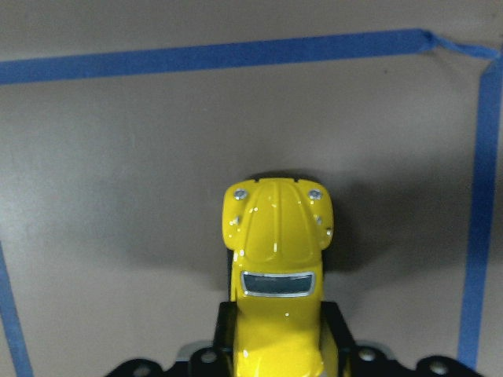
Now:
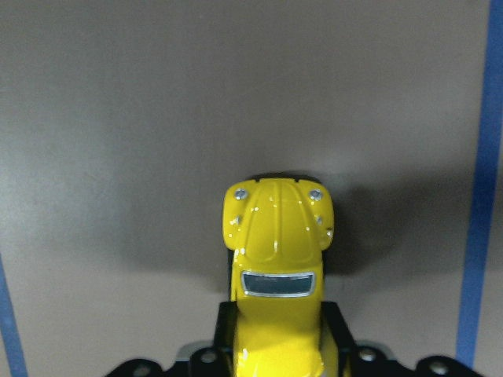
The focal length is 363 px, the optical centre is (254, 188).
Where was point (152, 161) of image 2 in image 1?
[165, 237]
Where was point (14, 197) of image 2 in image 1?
[36, 270]
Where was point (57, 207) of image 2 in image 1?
[77, 279]
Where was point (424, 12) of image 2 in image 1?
[418, 100]
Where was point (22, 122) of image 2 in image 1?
[42, 203]
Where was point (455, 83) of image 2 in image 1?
[448, 163]
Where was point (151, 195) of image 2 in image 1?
[164, 267]
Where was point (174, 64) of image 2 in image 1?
[184, 151]
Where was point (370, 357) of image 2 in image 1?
on the gripper
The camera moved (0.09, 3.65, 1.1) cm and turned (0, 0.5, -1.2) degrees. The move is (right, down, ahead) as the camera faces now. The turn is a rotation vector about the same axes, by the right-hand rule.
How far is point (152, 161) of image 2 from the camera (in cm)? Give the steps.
Match in image 1: (165, 237)
Lens distortion: small
Corrected for the turn = (165, 237) rotated by (0, -0.5, 1.2) degrees = (161, 235)
Shift in y = 235 − 161 = 74 px
Pixels from centre = 235 − 188 = 47 px
Depth = (focal length × move down − pixels from centre × move ahead) ÷ shift = (363 × 3.65 − 47 × 1.1) ÷ 74 = (1324.95 − 51.7) ÷ 74 = 1273.25 ÷ 74 = 17.2 cm
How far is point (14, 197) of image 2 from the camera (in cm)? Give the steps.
Match in image 1: (36, 270)
Lens distortion: small
Corrected for the turn = (36, 270) rotated by (0, -0.5, 1.2) degrees = (30, 266)
Shift in y = 266 − 197 = 69 px
Pixels from centre = 266 − 188 = 78 px
Depth = (focal length × move down − pixels from centre × move ahead) ÷ shift = (363 × 3.65 − 78 × 1.1) ÷ 69 = (1324.95 − 85.8) ÷ 69 = 1239.15 ÷ 69 = 18.0 cm
